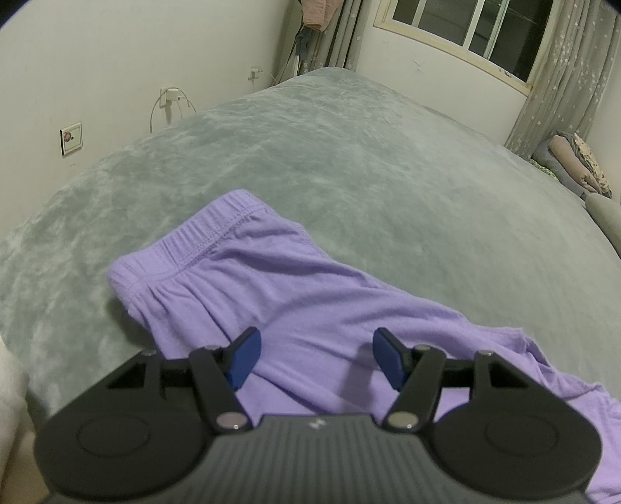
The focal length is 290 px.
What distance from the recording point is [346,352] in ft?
0.495

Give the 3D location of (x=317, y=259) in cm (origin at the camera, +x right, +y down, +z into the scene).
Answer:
(0.0, -0.5, 17.8)

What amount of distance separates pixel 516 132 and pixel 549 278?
2228 millimetres

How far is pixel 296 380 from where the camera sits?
5.36 inches

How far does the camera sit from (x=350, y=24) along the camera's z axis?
152.2cm

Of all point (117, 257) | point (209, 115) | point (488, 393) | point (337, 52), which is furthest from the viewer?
point (337, 52)

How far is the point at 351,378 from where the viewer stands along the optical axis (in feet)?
0.473

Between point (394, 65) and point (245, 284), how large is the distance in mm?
2343

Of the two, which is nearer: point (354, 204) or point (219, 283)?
point (219, 283)

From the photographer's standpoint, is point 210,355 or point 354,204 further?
point 354,204

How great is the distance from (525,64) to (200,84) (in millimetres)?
2532

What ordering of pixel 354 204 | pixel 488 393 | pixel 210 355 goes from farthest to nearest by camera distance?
pixel 354 204 > pixel 210 355 > pixel 488 393

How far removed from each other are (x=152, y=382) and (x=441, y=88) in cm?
246.8

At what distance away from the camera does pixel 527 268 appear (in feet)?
1.010

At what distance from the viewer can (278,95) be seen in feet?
1.717

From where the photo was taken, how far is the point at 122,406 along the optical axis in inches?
2.08

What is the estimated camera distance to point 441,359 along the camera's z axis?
0.090 meters

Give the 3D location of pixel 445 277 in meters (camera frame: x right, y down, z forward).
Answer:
(0.115, 0.009, 0.243)

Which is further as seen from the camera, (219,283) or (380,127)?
(380,127)

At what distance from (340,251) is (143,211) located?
6.20 inches

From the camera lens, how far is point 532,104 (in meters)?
1.513

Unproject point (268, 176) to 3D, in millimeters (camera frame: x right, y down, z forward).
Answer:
(-49, -90, 272)

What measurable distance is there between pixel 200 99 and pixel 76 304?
1.456m
